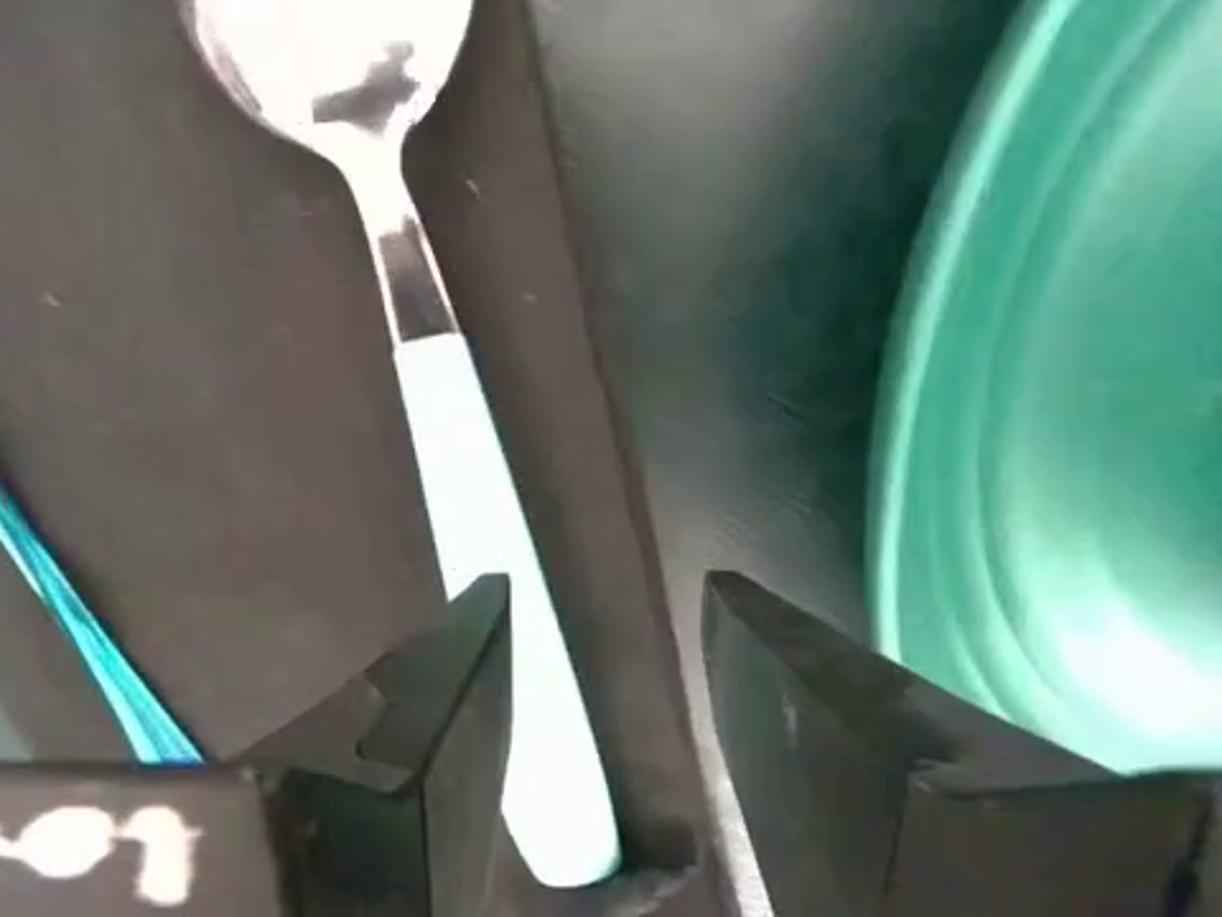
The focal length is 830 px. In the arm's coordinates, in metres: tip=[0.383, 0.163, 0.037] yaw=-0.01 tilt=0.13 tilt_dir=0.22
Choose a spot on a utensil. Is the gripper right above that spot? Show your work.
Utensil: pixel (329, 67)
Spot straight below the gripper: (576, 509)
Offset right in the picture ≈ -0.036 m
Offset up in the picture ≈ 0.070 m
Picture right, in the arm's axes = (cos(yaw), sin(yaw)) = (cos(-0.01), sin(-0.01)) = (1.000, -0.010)
Picture up, in the arm's axes = (-sin(yaw), cos(yaw)) = (0.010, 1.000)
Move = offset right × picture right + offset up × picture up = -0.036 × (1.000, -0.010) + 0.070 × (0.010, 1.000) = (-0.035, 0.070) m
New position = tip + move = (0.383, 0.163) + (-0.035, 0.070) = (0.348, 0.233) m
Distance to move = √((-0.035)² + 0.070²) = 0.078 m
Lined up (within 0.02 m)? 0.078 ≥ 0.02, so no
